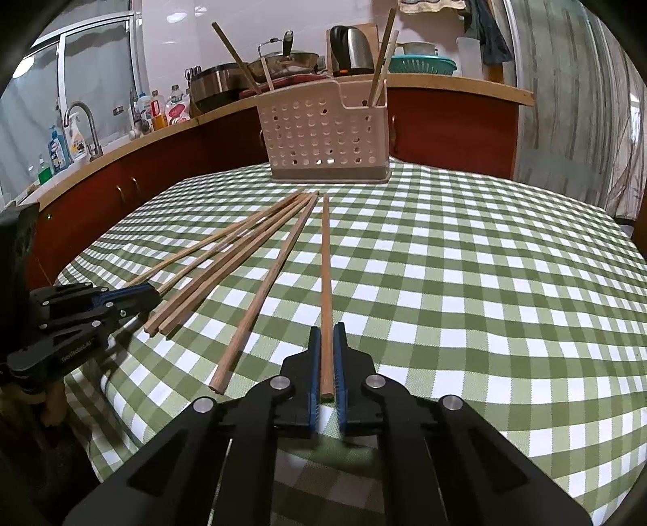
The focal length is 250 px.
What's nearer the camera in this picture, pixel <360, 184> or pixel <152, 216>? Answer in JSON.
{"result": "pixel <360, 184>"}
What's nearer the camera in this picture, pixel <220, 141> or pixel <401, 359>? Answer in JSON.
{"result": "pixel <401, 359>"}
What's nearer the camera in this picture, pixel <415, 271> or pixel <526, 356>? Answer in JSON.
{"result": "pixel <526, 356>"}
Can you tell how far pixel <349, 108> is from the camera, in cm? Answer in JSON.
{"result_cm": 25.8}
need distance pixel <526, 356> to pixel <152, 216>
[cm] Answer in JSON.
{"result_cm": 55.1}
